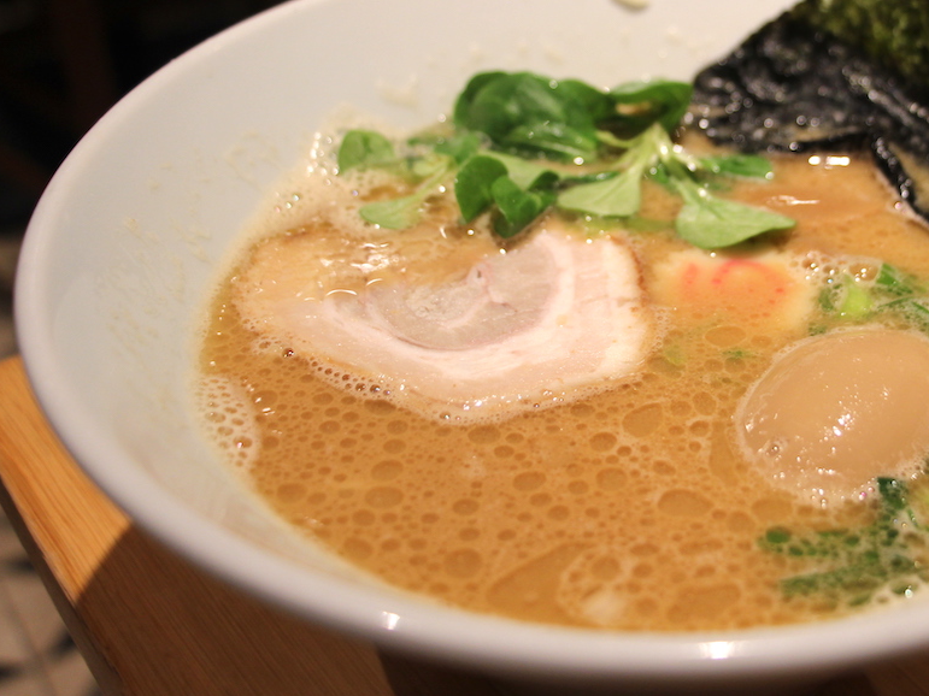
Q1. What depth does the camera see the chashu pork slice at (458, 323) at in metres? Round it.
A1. 0.28

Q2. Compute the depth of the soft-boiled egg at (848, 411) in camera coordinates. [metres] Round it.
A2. 0.24

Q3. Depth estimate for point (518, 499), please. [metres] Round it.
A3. 0.23

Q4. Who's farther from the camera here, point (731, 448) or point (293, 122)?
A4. point (293, 122)

